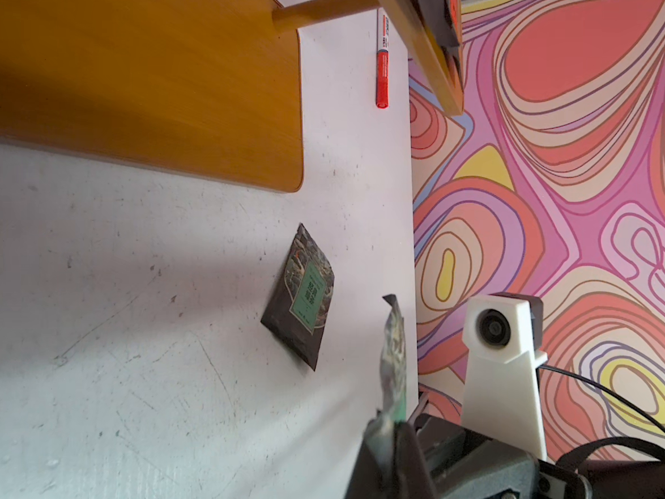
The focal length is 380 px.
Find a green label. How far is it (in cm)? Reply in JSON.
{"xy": [310, 294], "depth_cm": 32.1}
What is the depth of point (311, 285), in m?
0.324
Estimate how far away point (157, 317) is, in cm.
19.2
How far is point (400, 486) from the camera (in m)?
0.071
